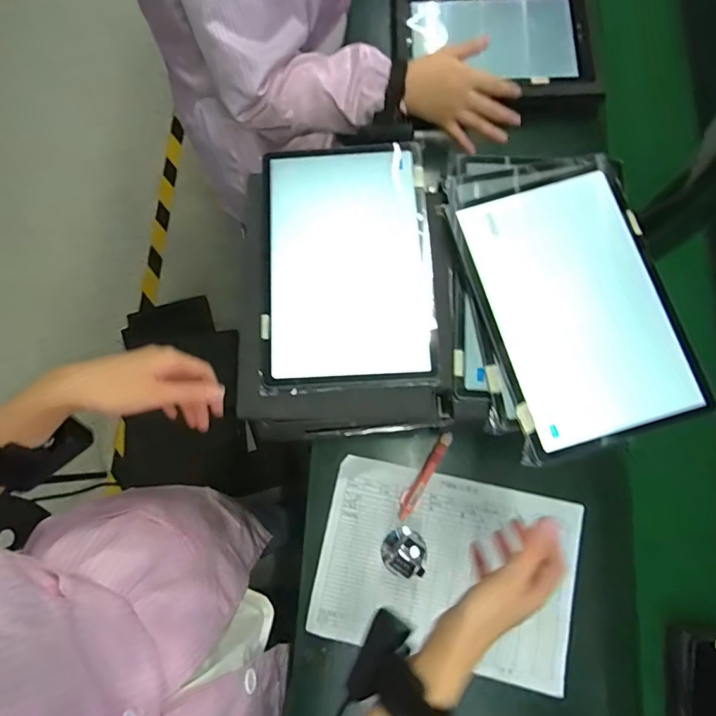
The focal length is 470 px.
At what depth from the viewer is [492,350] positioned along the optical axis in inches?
17.53

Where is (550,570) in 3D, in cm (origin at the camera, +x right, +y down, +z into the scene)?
(15.7, 17.3, 38.5)

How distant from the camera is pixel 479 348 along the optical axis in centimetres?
44.9

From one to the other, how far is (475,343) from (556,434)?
0.353 ft

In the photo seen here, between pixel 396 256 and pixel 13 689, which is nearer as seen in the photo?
pixel 13 689

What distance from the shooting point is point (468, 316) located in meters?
0.459

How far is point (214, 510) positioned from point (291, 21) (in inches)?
23.62

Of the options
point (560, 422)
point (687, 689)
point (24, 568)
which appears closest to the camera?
point (24, 568)

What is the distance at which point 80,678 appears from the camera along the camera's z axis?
0.223m

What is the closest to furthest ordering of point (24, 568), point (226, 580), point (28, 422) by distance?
point (24, 568) < point (28, 422) < point (226, 580)

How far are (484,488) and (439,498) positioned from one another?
0.057 meters

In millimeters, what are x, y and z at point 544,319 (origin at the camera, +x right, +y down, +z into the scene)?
(175, -36, 450)

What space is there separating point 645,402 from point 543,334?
0.345 ft

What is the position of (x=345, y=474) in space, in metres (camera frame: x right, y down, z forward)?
(-0.016, 0.144, 0.578)

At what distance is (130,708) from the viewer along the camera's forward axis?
0.857ft

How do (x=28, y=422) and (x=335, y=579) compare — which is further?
(x=335, y=579)

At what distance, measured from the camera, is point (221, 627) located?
0.406m

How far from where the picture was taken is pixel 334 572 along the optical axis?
561mm

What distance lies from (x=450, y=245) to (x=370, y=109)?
11.23 inches

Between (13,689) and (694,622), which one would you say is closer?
(13,689)

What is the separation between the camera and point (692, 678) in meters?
0.517

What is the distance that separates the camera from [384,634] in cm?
38.8

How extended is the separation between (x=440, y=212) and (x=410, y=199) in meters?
0.048
